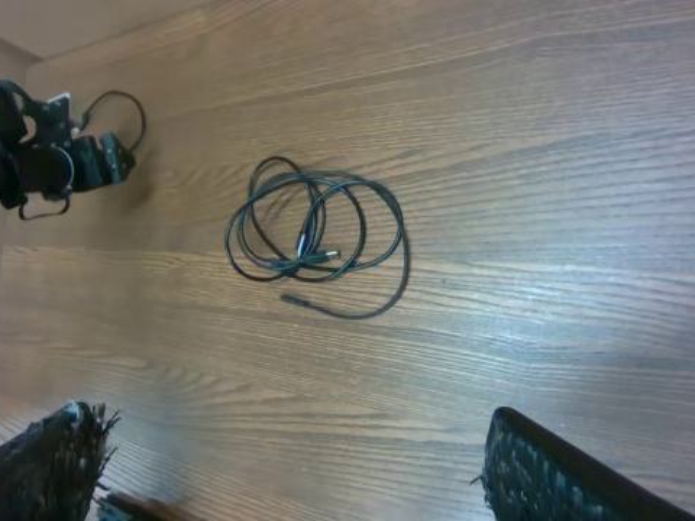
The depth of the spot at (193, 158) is 66.3 cm.
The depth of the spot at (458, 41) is 51.0 cm.
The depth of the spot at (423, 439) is 48.2 cm.
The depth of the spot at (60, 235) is 79.0 cm.
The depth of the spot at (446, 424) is 47.4 cm.
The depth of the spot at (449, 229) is 49.3 cm.
